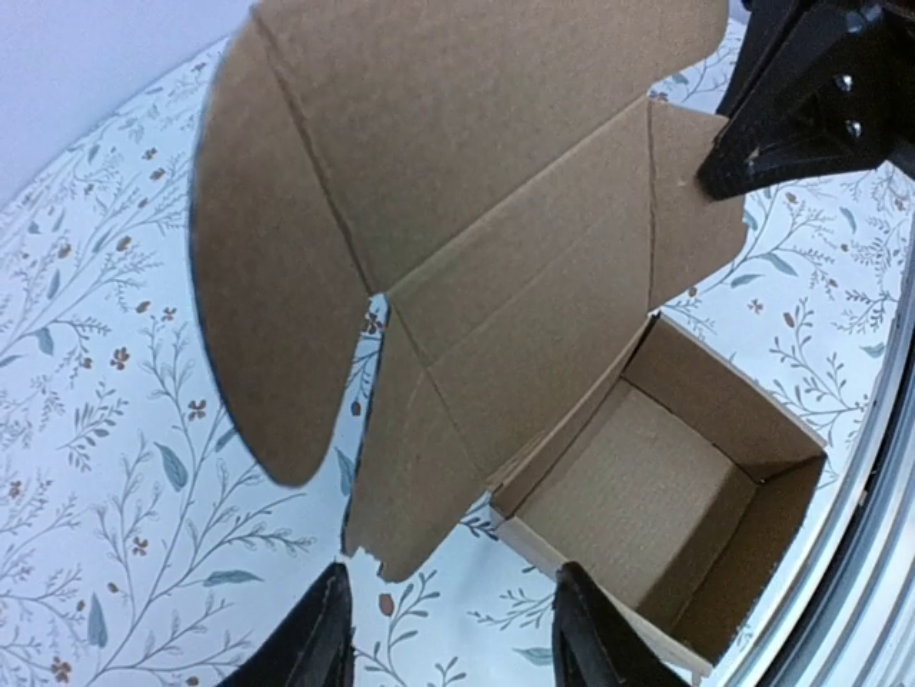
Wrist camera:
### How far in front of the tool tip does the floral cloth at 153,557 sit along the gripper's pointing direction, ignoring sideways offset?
81 mm

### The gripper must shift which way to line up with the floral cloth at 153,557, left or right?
left

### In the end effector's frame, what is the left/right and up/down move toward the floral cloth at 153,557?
left 165 mm, down 113 mm

